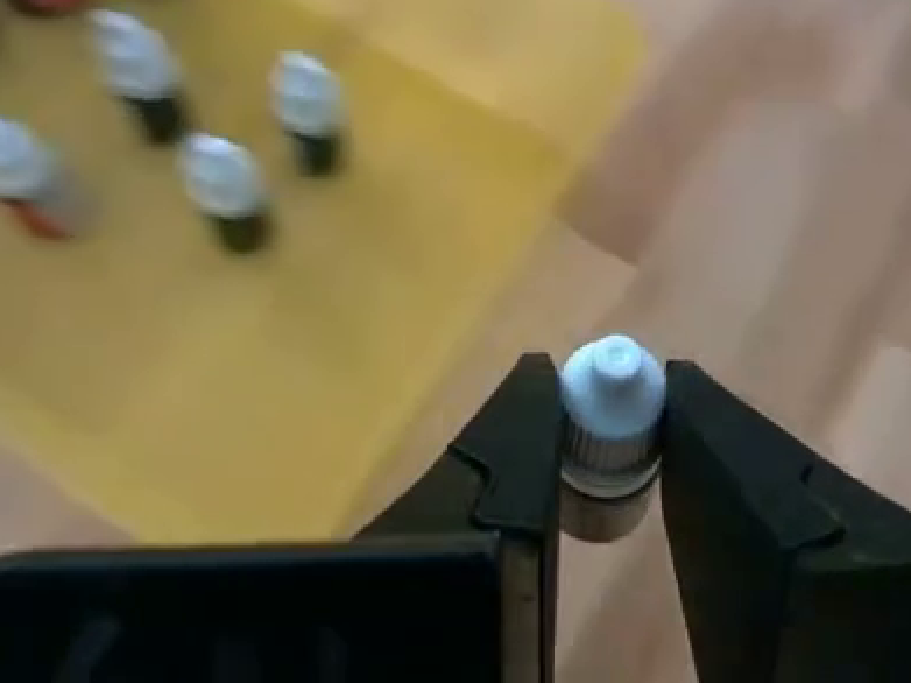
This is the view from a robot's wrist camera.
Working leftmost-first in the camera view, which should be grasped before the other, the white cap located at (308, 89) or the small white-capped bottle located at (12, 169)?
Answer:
the small white-capped bottle
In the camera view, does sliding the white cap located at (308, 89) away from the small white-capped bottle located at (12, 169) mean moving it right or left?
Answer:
right
